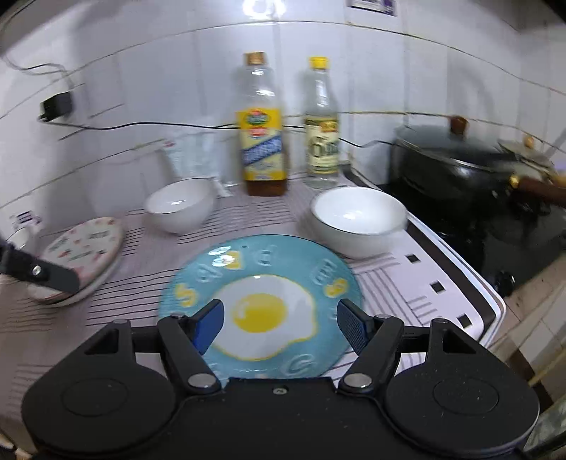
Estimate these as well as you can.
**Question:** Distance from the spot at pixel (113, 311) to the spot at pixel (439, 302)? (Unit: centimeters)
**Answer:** 38.3 centimetres

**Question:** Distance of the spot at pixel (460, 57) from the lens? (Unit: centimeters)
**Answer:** 42.0 centimetres

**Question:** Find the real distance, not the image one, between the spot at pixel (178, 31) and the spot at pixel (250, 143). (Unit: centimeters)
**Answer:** 26.2 centimetres

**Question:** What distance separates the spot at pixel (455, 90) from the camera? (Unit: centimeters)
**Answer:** 47.4 centimetres

